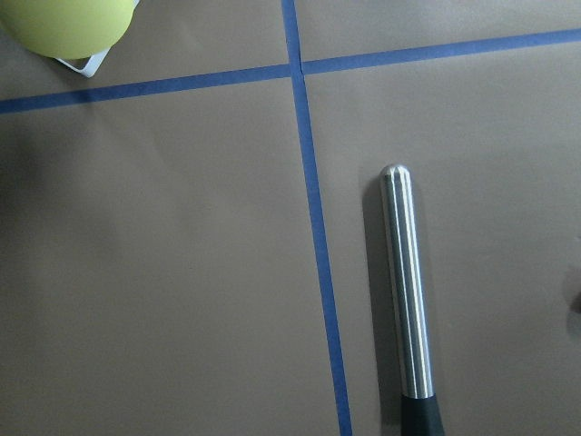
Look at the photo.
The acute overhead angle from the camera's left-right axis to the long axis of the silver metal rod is 84°.
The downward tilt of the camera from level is 86°.
